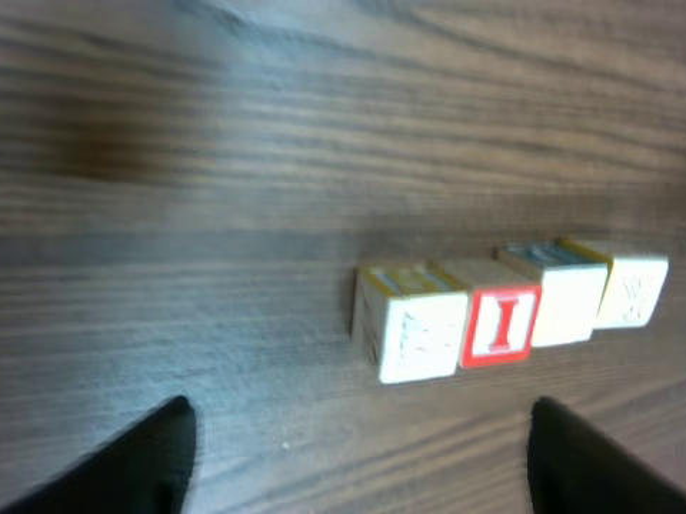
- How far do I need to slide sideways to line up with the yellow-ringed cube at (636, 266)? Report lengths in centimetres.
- Maybe 10.8 cm to the right.
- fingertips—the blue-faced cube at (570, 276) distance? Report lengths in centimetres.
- My estimate: 10.9 cm.
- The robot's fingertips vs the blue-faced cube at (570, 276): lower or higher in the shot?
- In the shot, the robot's fingertips appear lower than the blue-faced cube at (570, 276).
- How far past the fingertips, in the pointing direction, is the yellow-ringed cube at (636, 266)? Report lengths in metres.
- 0.086 m.
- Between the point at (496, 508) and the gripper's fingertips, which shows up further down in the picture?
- The point at (496, 508) is further down in the picture.
